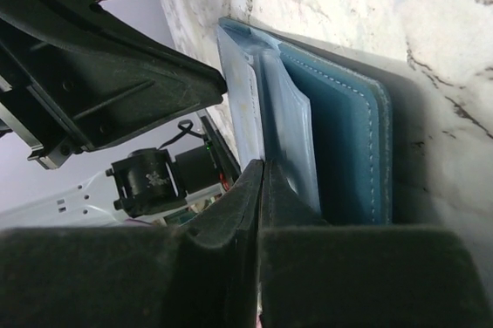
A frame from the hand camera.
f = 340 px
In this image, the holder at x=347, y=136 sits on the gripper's right.
